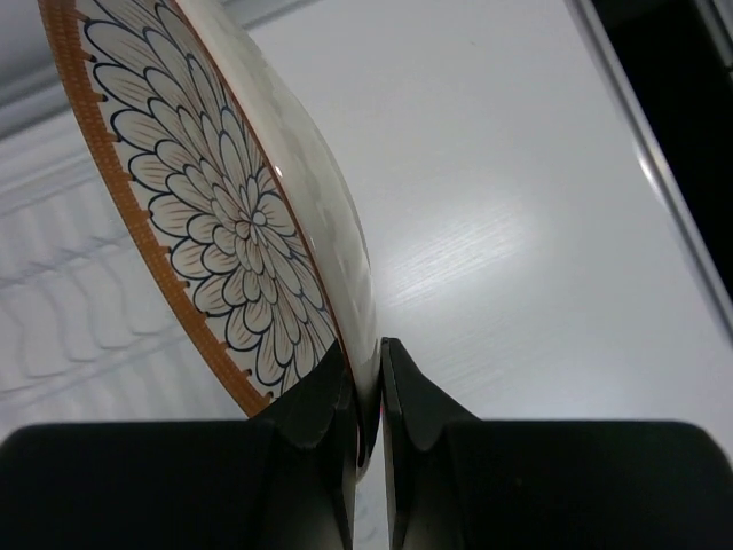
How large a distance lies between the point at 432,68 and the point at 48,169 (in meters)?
0.38

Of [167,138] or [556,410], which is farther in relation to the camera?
[556,410]

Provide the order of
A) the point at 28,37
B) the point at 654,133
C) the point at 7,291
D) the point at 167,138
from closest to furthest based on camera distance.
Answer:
the point at 167,138 < the point at 28,37 < the point at 7,291 < the point at 654,133

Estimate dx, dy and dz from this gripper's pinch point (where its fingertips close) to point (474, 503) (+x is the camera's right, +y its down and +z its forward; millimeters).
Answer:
(11, -4, -113)

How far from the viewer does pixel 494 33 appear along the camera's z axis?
0.44 meters

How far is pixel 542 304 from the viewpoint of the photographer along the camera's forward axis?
0.43 metres

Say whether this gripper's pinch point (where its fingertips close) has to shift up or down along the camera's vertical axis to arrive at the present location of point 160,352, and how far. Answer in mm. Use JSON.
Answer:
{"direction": "down", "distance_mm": 47}

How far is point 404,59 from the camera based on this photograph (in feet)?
1.44

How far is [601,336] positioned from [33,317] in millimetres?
545

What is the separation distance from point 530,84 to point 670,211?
18.6 centimetres

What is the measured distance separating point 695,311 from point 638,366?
0.08 meters

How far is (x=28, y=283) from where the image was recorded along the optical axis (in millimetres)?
427

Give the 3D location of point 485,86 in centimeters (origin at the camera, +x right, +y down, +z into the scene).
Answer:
(10.8, -18.9, 43.7)

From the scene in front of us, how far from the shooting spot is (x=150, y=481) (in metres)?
0.03

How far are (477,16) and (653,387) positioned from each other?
1.314ft

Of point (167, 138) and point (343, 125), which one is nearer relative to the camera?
point (167, 138)

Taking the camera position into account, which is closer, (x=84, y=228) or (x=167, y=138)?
(x=167, y=138)

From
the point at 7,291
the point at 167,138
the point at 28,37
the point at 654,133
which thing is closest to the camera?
the point at 167,138

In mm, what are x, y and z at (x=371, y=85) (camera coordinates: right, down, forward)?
(-3, -189, 436)

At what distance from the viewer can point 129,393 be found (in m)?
0.42

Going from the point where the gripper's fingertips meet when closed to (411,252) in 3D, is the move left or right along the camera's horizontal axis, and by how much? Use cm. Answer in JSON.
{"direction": "right", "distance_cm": 3.8}

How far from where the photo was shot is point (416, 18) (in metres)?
0.44

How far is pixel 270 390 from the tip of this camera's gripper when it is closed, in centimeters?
5.4

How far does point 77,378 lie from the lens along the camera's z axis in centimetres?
42.5

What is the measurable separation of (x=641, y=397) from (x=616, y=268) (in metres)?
0.13

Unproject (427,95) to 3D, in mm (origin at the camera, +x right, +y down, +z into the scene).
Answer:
(51, -179, 436)

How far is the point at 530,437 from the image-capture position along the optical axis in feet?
0.11
